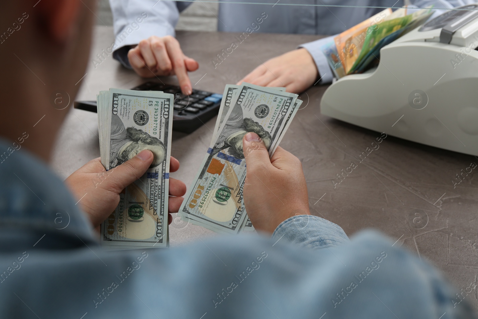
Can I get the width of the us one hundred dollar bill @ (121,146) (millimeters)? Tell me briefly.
roughly 66 mm
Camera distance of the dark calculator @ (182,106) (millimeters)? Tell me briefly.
About 583 mm from the camera.
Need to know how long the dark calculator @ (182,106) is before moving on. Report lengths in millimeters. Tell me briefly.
around 174 mm
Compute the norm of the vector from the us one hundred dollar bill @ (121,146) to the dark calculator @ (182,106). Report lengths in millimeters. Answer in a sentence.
The distance is about 124 mm.
